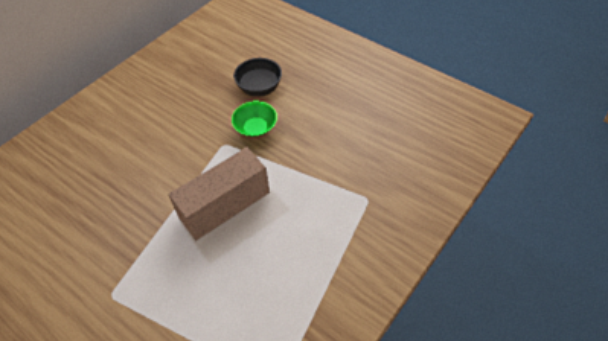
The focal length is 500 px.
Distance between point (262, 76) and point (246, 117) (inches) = 4.7
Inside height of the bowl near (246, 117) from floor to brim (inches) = 0.9
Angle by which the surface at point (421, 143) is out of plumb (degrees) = 90
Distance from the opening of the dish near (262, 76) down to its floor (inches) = 0.8
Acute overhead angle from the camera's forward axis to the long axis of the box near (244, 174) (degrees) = 54
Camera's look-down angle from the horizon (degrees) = 53
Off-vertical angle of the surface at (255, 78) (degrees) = 89
